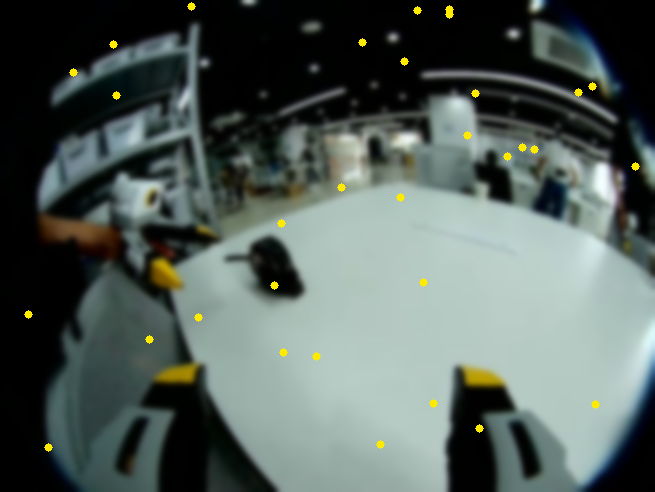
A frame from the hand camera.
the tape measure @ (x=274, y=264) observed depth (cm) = 32.3
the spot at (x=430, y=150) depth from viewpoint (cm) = 106.5
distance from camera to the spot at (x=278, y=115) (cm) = 435.9
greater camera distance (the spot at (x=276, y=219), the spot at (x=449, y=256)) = spot at (x=276, y=219)
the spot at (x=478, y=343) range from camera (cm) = 20.9
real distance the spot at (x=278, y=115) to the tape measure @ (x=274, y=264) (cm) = 551.8
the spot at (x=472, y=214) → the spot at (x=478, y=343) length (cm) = 56.7
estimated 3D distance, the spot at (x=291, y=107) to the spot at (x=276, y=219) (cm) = 485.5
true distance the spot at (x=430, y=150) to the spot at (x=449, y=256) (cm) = 99.2
